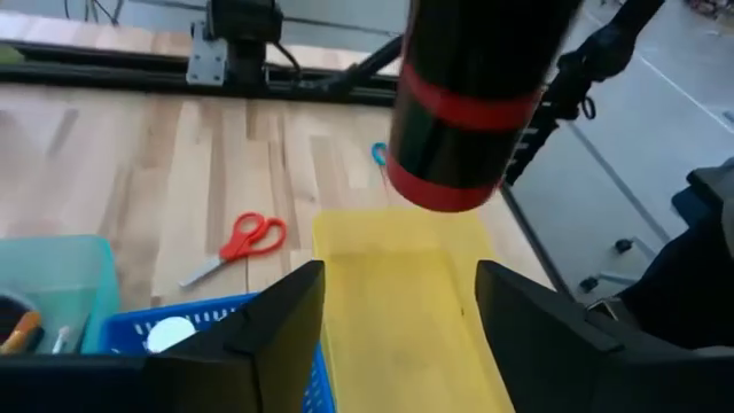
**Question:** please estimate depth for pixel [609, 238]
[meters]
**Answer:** 1.92m

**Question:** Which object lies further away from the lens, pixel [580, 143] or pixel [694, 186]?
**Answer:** Pixel [580, 143]

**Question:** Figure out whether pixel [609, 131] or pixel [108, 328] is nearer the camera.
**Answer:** Pixel [108, 328]

